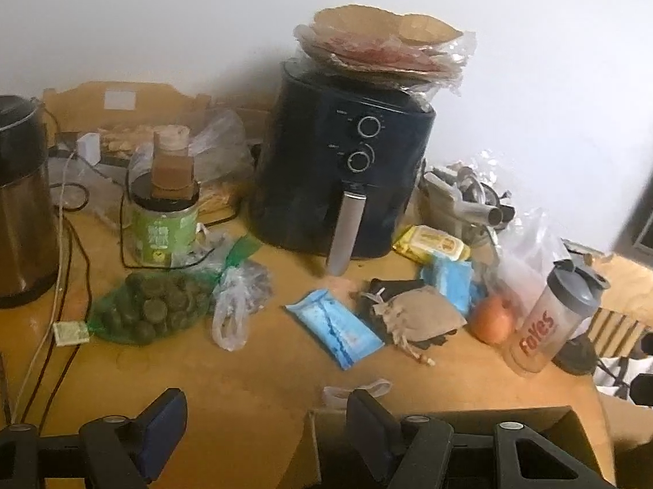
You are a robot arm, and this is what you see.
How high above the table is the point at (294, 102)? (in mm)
232 millimetres

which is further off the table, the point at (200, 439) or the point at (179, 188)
the point at (179, 188)

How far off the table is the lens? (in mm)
393 millimetres

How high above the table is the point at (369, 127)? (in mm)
231 millimetres

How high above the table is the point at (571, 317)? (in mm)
131 millimetres

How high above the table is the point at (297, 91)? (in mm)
249 millimetres

